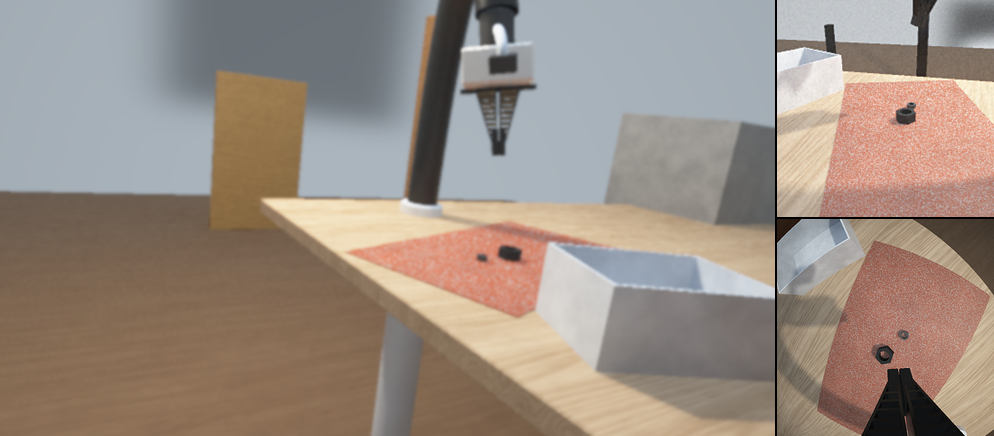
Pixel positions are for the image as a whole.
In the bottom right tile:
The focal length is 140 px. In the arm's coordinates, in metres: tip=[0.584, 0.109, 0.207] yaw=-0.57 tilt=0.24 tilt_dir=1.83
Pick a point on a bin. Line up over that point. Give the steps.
Bin: at (811, 246)
Spot straight below the gripper: (904, 339)
Gap right in the image ≈ -0.221 m
Gap up in the image ≈ 0.244 m
Image right, in the arm's axes = (cos(yaw), sin(yaw)) = (cos(-0.57), sin(-0.57)) = (0.842, -0.540)
Image up, in the arm's axes = (-sin(yaw), cos(yaw)) = (0.540, 0.842)
Move = gap right * image right + gap up * image up = -0.221 * (0.842, -0.540) + 0.244 * (0.540, 0.842) = (-0.054, 0.325) m
Goal = tip + move = (0.584, 0.109) + (-0.054, 0.325) = (0.530, 0.434) m
Distance to move = sqrt((-0.054)^2 + 0.325^2) = 0.329 m
Lined up already (within 0.02 m)? 0.329 >= 0.02, so no
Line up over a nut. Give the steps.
Nut: at (901, 336)
Spot straight below the gripper: (904, 339)
Gap right in the image ≈ -0.006 m
Gap up in the image ≈ 0.007 m
Image right, in the arm's axes = (cos(yaw), sin(yaw)) = (cos(-0.57), sin(-0.57)) = (0.842, -0.540)
Image up, in the arm's axes = (-sin(yaw), cos(yaw)) = (0.540, 0.842)
Move = gap right * image right + gap up * image up = -0.006 * (0.842, -0.540) + 0.007 * (0.540, 0.842) = (-0.001, 0.009) m
Goal = tip + move = (0.584, 0.109) + (-0.001, 0.009) = (0.583, 0.118) m
Distance to move = sqrt((-0.001)^2 + 0.009^2) = 0.009 m
Lined up already (within 0.02 m)? 0.009 < 0.02, so yes
